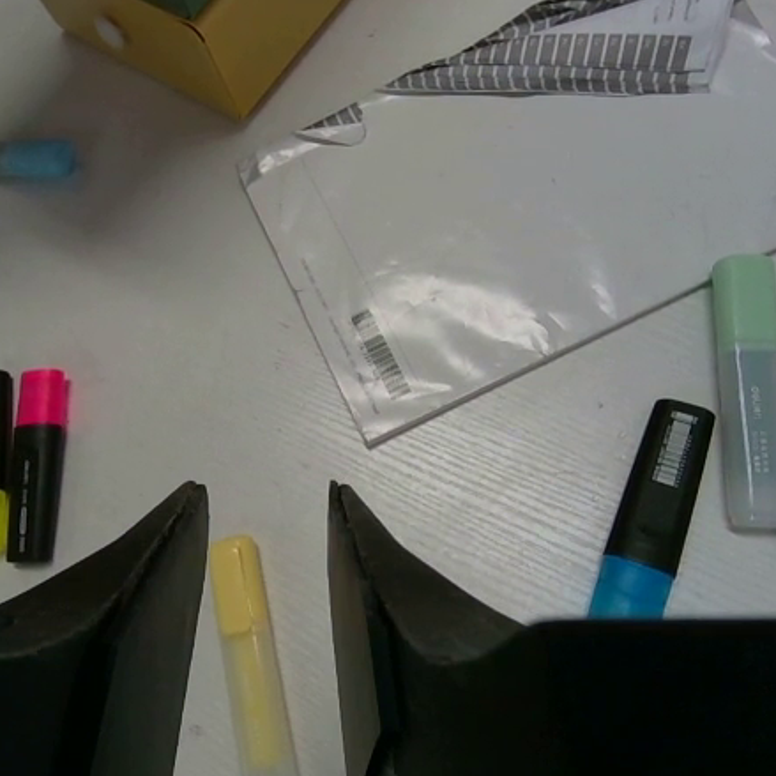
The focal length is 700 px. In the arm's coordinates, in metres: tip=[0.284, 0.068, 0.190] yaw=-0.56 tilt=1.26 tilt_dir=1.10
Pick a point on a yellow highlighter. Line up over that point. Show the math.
Yellow highlighter: at (269, 771)
Spot straight below the gripper: (384, 596)
Error right in the picture ≈ -0.051 m
Error up in the picture ≈ -0.073 m
Picture right, in the arm's axes = (cos(yaw), sin(yaw)) = (cos(-0.56), sin(-0.56)) = (0.847, -0.531)
Picture up, in the arm's axes = (-sin(yaw), cos(yaw)) = (0.531, 0.847)
Move = error right × picture right + error up × picture up = -0.051 × (0.847, -0.531) + (-0.073) × (0.531, 0.847) = (-0.082, -0.035) m
Goal = tip + move = (0.284, 0.068) + (-0.082, -0.035) = (0.202, 0.033) m
Length of the move = √((-0.082)² + (-0.035)²) = 0.089 m
Lined up already (within 0.02 m)? 0.089 ≥ 0.02, so no
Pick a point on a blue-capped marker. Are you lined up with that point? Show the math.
Blue-capped marker: at (654, 515)
Spot straight below the gripper: (384, 596)
Error right in the picture ≈ 0.114 m
Error up in the picture ≈ 0.028 m
Picture right, in the arm's axes = (cos(yaw), sin(yaw)) = (cos(-0.56), sin(-0.56)) = (0.847, -0.531)
Picture up, in the arm's axes = (-sin(yaw), cos(yaw)) = (0.531, 0.847)
Move = error right × picture right + error up × picture up = 0.114 × (0.847, -0.531) + 0.028 × (0.531, 0.847) = (0.111, -0.037) m
Goal = tip + move = (0.284, 0.068) + (0.111, -0.037) = (0.395, 0.031) m
Length of the move = √(0.111² + (-0.037)²) = 0.117 m
Lined up (within 0.02 m)? 0.117 ≥ 0.02, so no
